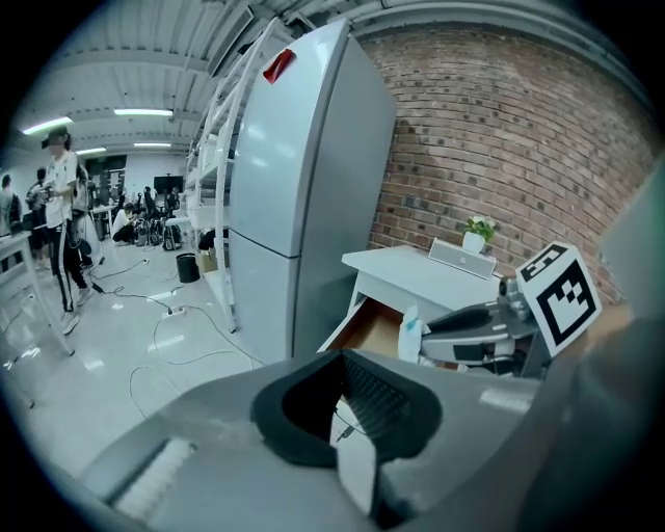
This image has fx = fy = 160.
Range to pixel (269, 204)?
Roughly 43.6 cm
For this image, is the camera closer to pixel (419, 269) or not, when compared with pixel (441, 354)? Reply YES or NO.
NO
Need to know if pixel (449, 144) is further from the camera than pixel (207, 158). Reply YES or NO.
NO
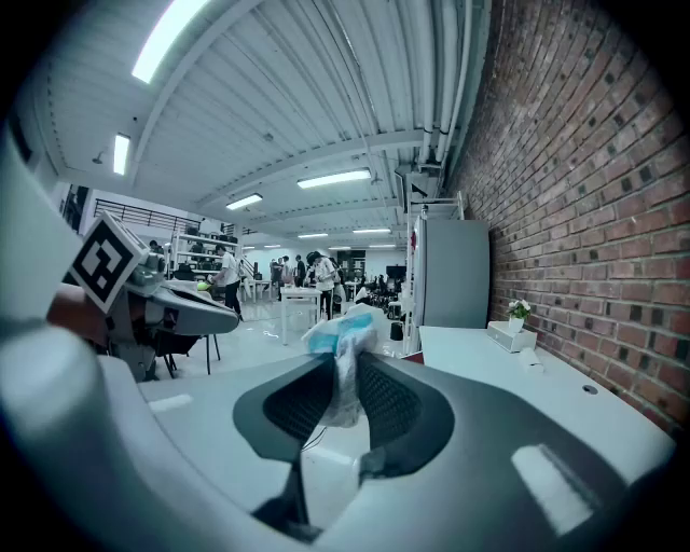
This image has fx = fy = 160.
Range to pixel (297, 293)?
Roughly 215.7 cm
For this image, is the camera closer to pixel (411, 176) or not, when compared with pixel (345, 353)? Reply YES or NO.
NO
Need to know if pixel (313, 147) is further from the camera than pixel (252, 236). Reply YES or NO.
NO
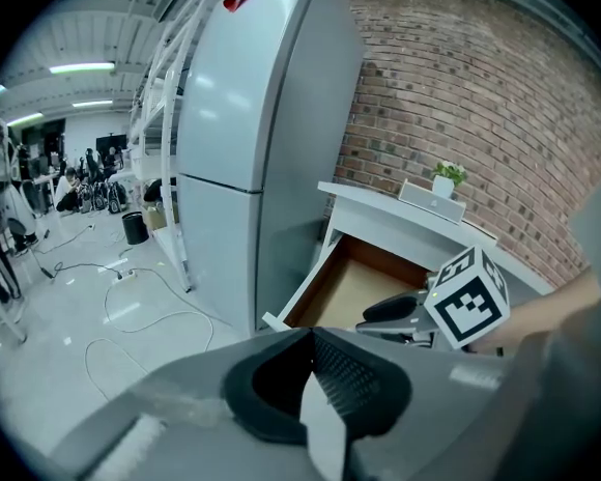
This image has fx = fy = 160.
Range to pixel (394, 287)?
Roughly 39.0 cm
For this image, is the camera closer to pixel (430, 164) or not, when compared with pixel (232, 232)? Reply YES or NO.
NO
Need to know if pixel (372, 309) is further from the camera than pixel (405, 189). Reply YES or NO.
NO
